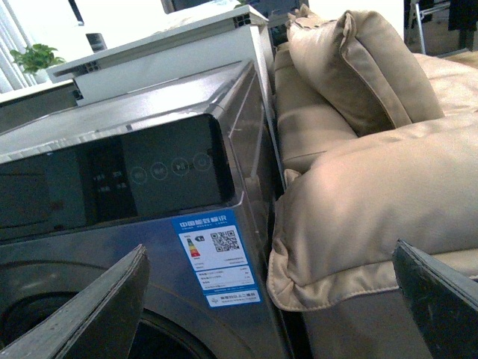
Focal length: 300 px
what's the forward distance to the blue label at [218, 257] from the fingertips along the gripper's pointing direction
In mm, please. 167
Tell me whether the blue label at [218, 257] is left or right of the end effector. left
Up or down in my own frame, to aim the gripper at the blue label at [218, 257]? down
